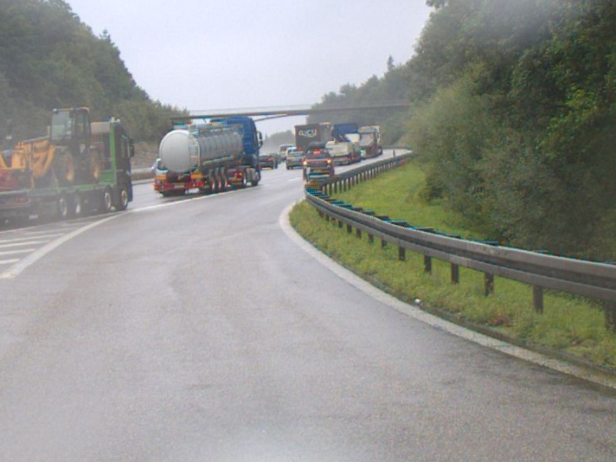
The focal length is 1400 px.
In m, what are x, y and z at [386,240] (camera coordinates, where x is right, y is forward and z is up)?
(1.41, 25.29, -0.17)

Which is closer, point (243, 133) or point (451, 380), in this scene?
point (451, 380)

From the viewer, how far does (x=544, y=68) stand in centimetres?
2909

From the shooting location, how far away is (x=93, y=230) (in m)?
35.9

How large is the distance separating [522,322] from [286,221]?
26.7 metres

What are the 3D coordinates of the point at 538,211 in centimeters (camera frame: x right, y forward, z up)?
(438, 2679, 36)

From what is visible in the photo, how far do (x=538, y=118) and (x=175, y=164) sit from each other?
116ft

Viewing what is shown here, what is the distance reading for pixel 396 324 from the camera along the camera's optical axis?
572 inches

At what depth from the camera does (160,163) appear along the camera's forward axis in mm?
79301

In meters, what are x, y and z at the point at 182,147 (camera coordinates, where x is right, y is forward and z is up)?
(-5.91, 65.88, 3.78)

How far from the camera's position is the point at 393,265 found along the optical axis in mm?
20708

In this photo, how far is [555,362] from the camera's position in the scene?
11.6m

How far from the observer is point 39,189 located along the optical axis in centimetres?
4318

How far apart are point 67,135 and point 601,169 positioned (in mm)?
23021

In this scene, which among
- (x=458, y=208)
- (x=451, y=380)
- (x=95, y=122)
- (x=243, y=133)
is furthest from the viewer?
(x=243, y=133)

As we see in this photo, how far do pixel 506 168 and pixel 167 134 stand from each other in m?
38.4

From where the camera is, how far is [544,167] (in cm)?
2759

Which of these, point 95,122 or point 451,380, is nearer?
point 451,380

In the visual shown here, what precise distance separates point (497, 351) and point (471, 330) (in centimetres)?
155

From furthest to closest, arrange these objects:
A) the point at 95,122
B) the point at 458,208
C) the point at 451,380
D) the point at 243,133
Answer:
the point at 243,133 → the point at 95,122 → the point at 458,208 → the point at 451,380

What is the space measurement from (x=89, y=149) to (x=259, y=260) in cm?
2517

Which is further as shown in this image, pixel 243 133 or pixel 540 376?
pixel 243 133

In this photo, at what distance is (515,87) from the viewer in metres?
29.7
